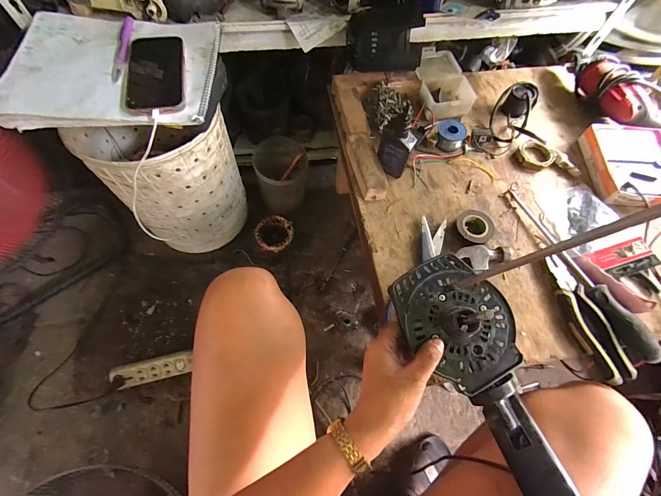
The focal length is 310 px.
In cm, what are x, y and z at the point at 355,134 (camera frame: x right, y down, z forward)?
(4.5, -20.3, 55.2)

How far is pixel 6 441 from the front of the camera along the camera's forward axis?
624 millimetres

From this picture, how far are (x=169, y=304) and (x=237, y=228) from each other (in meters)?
0.252

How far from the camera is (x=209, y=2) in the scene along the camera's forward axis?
0.565 meters

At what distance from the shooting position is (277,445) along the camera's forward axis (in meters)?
0.385

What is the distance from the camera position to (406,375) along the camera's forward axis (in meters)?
0.298

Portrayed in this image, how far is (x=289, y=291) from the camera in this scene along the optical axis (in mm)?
797

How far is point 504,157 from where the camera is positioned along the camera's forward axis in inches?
23.18

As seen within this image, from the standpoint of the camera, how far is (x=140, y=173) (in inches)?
19.72

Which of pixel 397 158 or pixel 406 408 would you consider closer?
pixel 406 408

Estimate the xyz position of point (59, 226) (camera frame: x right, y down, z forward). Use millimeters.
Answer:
(-641, -50, 732)

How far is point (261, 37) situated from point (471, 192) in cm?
50.3

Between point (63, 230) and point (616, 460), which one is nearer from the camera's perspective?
point (616, 460)

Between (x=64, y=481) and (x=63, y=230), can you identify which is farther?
(x=63, y=230)

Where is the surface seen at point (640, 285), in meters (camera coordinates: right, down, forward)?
(0.485, 0.059, 0.485)

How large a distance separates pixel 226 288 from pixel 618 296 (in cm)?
56.4

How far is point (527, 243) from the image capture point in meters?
0.512

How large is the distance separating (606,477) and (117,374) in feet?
2.695

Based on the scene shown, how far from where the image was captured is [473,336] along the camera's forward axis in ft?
1.060

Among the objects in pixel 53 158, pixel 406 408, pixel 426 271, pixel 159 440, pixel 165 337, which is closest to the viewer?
pixel 406 408

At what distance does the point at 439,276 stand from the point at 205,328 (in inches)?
11.89

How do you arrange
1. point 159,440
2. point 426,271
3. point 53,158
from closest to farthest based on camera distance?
point 426,271, point 53,158, point 159,440

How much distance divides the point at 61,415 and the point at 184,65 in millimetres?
749
